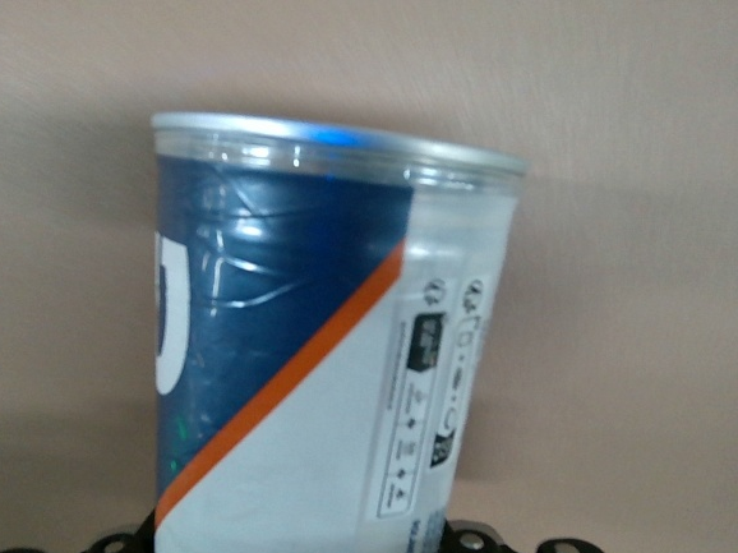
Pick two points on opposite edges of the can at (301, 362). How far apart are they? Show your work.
True span ≈ 6.0 cm
Opposite edges: (157, 362), (476, 362)
Apparent span = 476 − 157 = 319 px
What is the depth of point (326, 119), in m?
0.131
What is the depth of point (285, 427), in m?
0.080
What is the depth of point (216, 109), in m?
0.131
